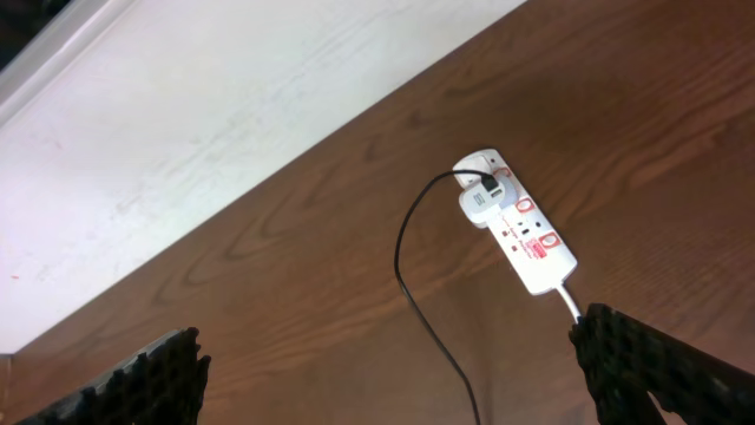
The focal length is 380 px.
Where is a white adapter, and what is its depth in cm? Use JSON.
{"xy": [507, 213], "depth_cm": 49.2}
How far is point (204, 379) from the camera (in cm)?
9.5
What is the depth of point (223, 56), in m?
0.521
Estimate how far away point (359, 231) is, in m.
0.609
